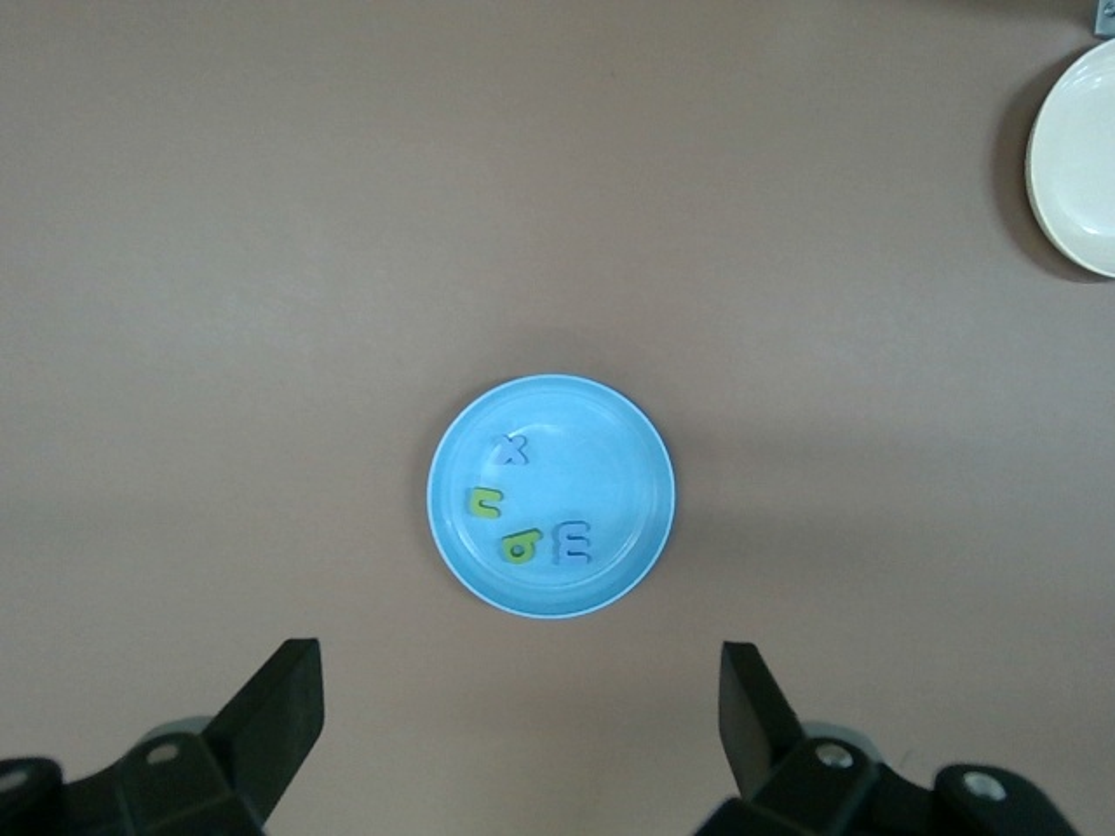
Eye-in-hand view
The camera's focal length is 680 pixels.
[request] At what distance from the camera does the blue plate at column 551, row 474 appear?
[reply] That's 564 mm.
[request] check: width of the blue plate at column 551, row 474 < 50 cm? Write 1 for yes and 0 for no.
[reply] 1
